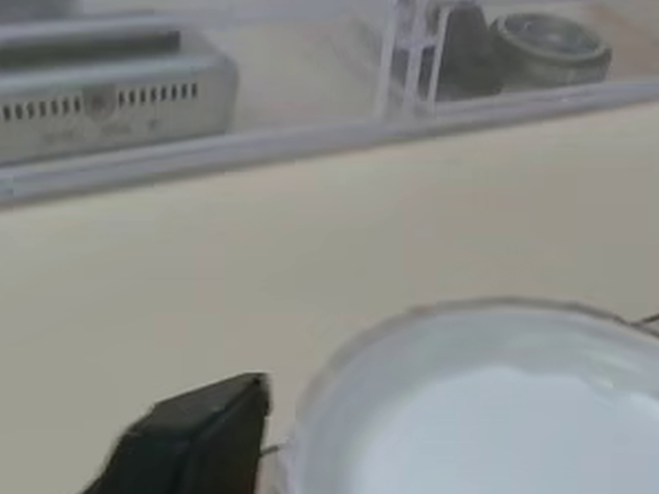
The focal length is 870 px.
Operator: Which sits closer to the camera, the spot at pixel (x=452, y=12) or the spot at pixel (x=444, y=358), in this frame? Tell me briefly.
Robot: The spot at pixel (x=444, y=358) is the nearer one.
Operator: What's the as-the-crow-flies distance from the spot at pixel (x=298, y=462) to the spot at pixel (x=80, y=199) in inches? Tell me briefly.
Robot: Somewhere around 8.1 in.
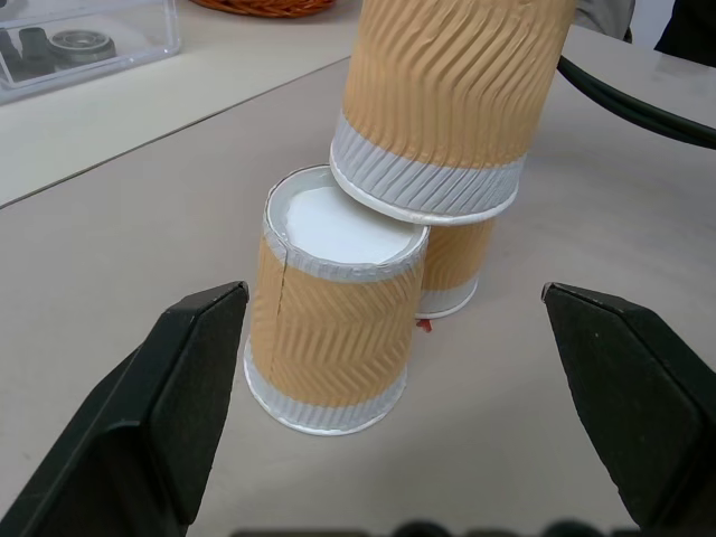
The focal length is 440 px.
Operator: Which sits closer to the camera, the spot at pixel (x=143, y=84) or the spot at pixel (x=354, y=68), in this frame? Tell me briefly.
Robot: The spot at pixel (x=354, y=68) is the nearer one.
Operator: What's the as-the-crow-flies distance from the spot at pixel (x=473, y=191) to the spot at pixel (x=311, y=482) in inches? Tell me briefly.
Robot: Somewhere around 4.6 in.
